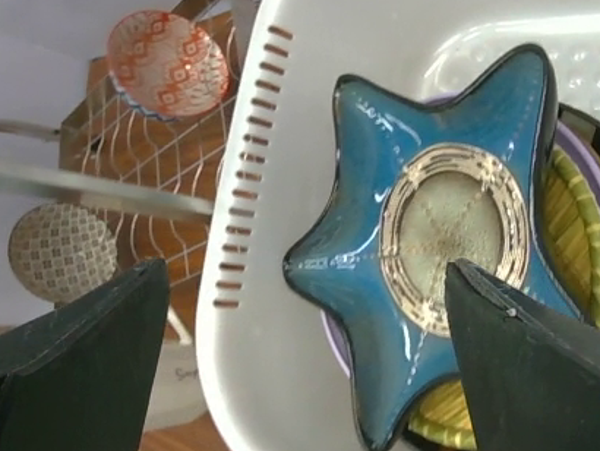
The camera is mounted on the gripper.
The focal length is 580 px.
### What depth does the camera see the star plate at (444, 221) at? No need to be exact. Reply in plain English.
From the viewpoint of this photo, the star plate at (444, 221) is 0.32 metres away.

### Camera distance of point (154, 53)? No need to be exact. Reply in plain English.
Along the camera's viewing axis, point (154, 53) is 0.57 metres out.

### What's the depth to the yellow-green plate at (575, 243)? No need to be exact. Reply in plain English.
Measured from the camera, the yellow-green plate at (575, 243) is 0.26 metres away.

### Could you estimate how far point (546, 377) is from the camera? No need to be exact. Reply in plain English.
The camera is separated from point (546, 377) by 0.09 metres.

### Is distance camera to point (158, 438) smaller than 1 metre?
yes

